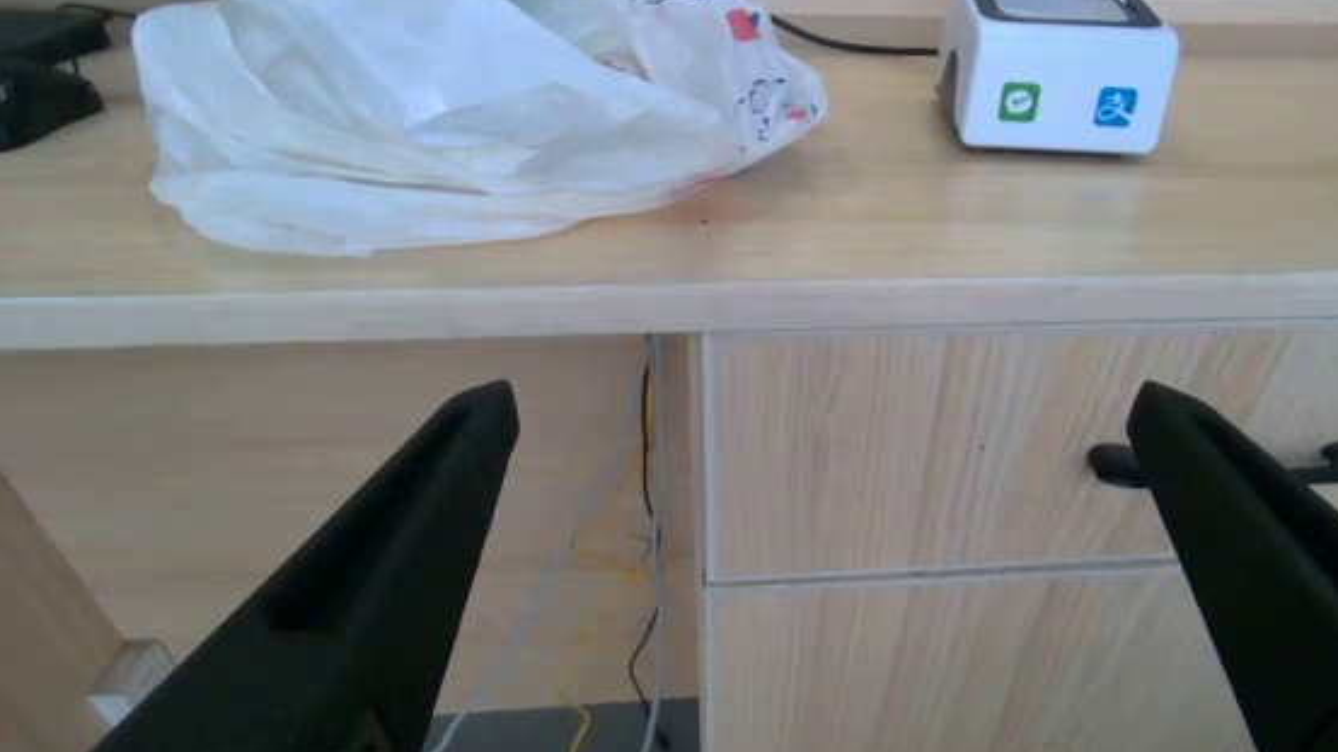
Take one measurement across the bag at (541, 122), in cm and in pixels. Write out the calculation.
True size ≈ 28.0 cm
Edges: (148, 122), (816, 122)
Size in the image = 816 - 148 = 668 px
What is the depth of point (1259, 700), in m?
0.093
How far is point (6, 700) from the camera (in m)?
0.862
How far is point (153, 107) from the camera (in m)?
0.320
